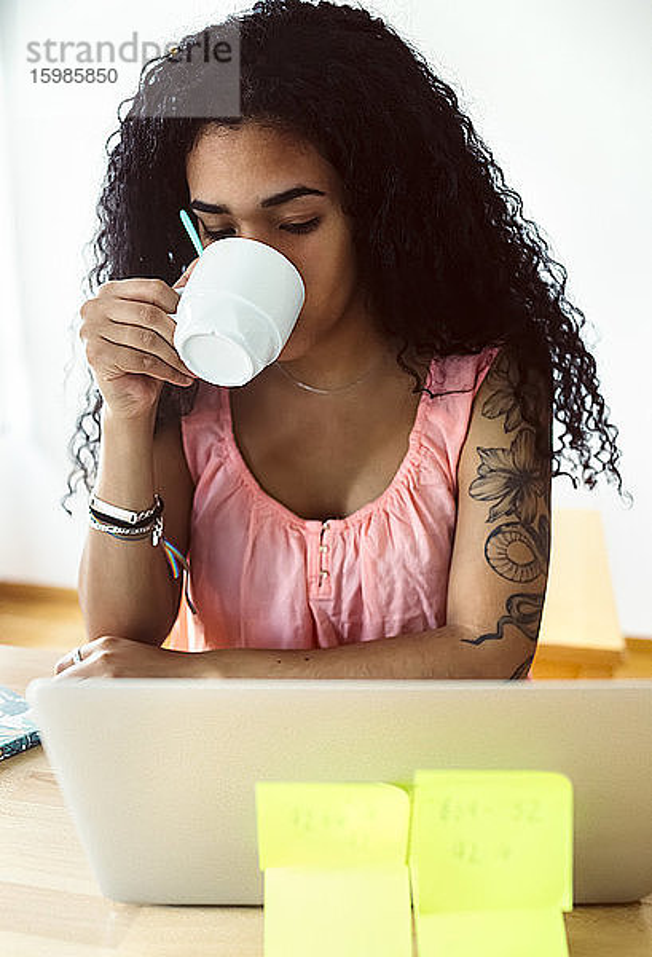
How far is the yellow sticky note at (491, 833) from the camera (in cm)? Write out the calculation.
Edges: (410, 841), (573, 841)
True span ≈ 9.9 cm
Span in pixels = 573 - 410 = 163 px
Focal length ≈ 1080 px
Depth = focal length × true span / span in pixels = 1080 × 9.9 / 163 = 65.6 cm
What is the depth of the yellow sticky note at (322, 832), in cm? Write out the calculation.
Edges: (256, 827), (410, 825)
True span ≈ 9.4 cm
Span in pixels = √((410 - 256)² + (827 - 825)²) = 154 px
Depth = focal length × true span / span in pixels = 1080 × 9.4 / 154 = 65.9 cm
